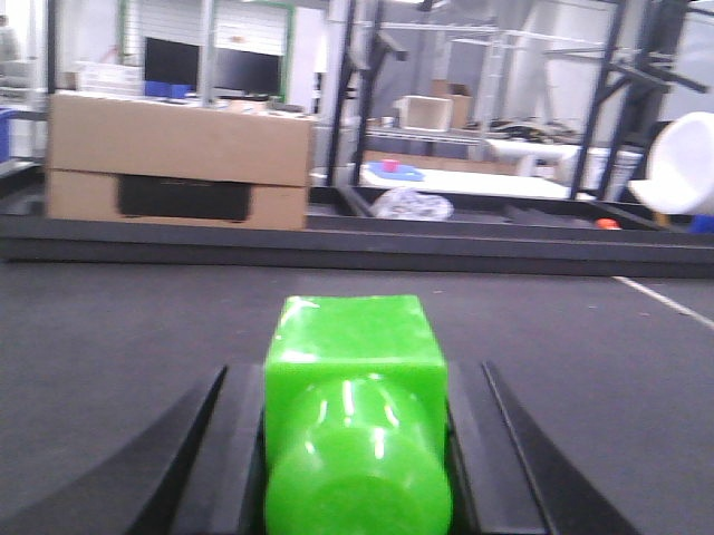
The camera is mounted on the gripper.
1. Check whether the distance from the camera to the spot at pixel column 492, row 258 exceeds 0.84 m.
yes
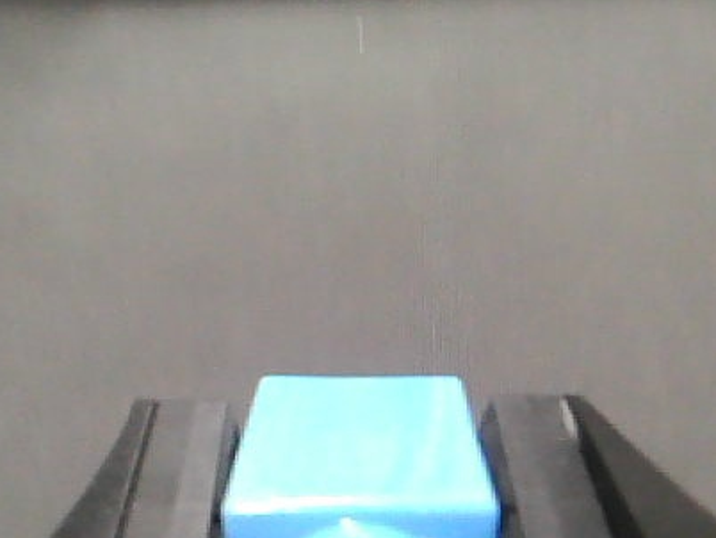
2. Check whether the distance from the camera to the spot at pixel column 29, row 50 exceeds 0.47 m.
yes
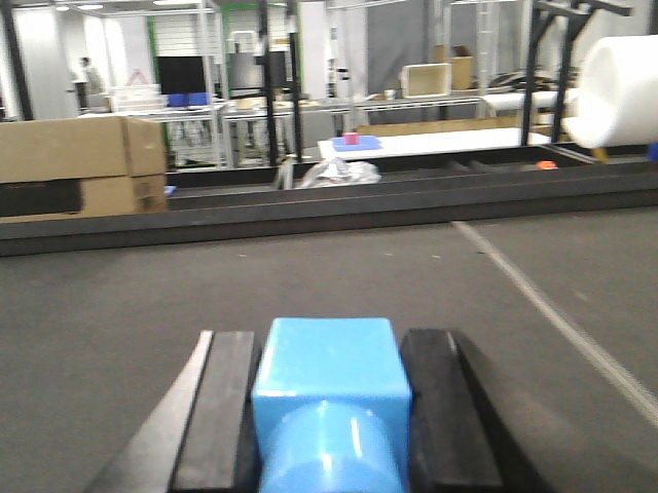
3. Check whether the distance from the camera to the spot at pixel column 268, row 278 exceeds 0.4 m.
yes
